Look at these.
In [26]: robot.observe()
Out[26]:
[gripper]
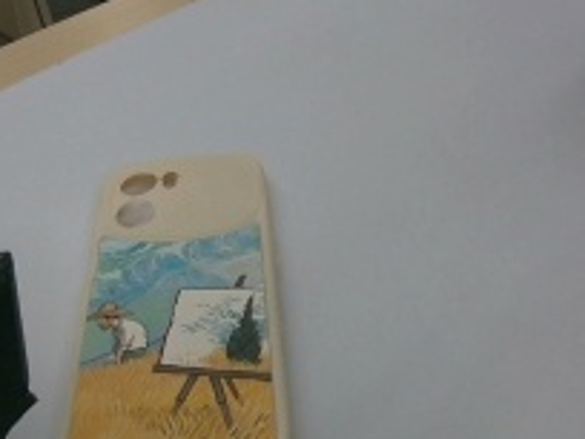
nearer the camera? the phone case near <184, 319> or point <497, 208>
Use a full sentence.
Depth-wise, of the phone case near <184, 319> and point <497, 208>, the nearer is the phone case near <184, 319>.
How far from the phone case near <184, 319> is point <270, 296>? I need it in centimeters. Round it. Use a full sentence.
Taking depth into account, point <270, 296> and the phone case near <184, 319> are 4 cm apart.
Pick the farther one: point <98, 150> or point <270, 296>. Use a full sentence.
Looking at point <98, 150> and point <270, 296>, the one further back is point <98, 150>.
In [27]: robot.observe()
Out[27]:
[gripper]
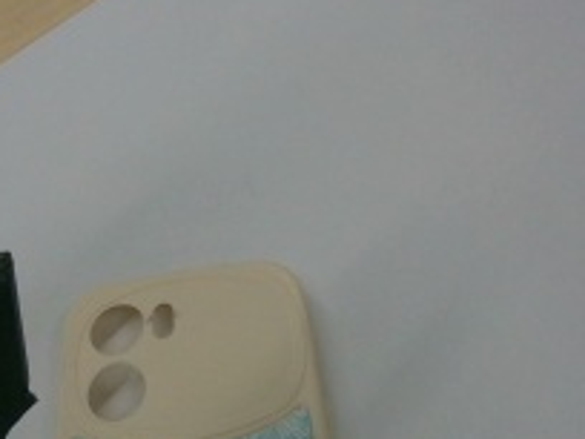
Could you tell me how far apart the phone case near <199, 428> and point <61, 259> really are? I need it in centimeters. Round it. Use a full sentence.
The phone case near <199, 428> and point <61, 259> are 9 cm apart.
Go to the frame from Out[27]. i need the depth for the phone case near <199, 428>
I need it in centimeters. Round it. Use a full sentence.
From the look of it, the phone case near <199, 428> is 19 cm from the camera.
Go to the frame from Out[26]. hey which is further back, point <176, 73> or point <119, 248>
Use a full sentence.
Of point <176, 73> and point <119, 248>, the more remote from the camera is point <176, 73>.
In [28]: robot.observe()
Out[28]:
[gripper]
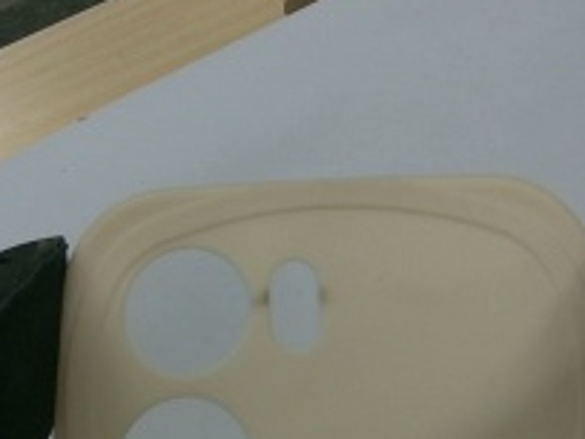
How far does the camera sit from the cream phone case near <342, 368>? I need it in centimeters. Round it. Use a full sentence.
The distance between the lens and the cream phone case near <342, 368> is 9 cm.
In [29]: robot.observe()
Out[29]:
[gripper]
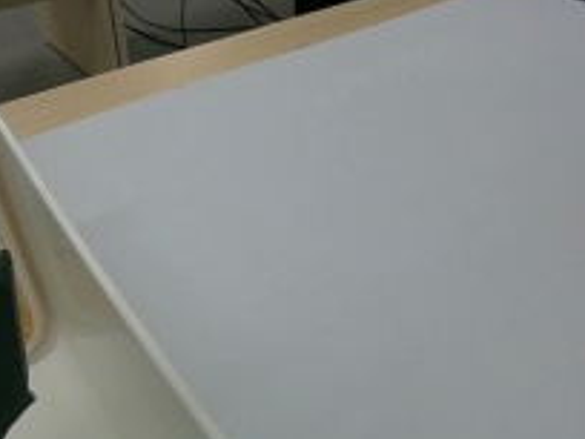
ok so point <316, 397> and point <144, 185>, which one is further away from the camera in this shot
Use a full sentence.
Out of point <316, 397> and point <144, 185>, the one further from the camera is point <144, 185>.
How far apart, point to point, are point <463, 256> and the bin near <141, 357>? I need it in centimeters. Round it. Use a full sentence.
Point <463, 256> and the bin near <141, 357> are 21 cm apart.
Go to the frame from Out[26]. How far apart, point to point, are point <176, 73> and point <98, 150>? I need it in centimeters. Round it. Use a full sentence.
The vector from point <176, 73> to point <98, 150> has a length of 9 cm.
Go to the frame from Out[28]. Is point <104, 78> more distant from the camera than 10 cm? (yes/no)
yes
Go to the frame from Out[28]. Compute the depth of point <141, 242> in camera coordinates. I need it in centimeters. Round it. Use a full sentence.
Measured from the camera, point <141, 242> is 9 cm away.
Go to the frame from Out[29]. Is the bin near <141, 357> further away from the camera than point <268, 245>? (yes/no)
no
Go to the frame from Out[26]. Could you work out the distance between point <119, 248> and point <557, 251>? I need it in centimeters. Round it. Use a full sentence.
Measured point to point, point <119, 248> and point <557, 251> are 20 cm apart.
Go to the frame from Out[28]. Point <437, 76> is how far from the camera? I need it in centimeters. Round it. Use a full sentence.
The depth of point <437, 76> is 29 cm.
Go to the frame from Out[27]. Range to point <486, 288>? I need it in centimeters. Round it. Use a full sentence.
Seen from the camera, point <486, 288> lies at a depth of 22 cm.
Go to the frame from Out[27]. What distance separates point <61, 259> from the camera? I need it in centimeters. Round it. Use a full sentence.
The z-distance from the camera to point <61, 259> is 23 cm.
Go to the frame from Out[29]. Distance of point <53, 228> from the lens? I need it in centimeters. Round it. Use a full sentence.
Point <53, 228> has a depth from the camera of 19 cm.
